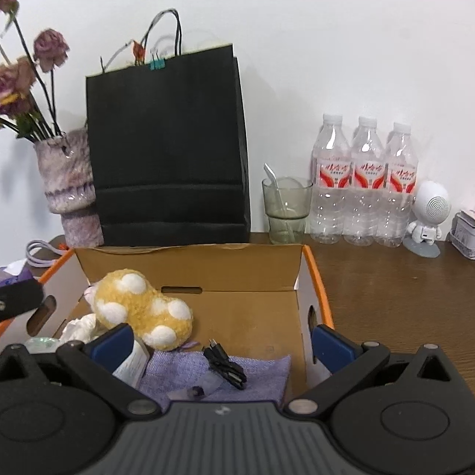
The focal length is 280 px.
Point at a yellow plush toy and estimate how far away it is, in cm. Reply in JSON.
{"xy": [144, 309], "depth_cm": 24.2}
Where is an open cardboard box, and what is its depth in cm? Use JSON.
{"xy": [252, 269], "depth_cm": 34.7}
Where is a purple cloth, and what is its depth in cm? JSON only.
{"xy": [267, 377], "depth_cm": 22.2}
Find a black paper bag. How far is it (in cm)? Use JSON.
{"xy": [167, 151], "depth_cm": 37.5}
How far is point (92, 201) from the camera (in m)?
0.46
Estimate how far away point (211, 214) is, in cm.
41.0
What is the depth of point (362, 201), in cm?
41.3
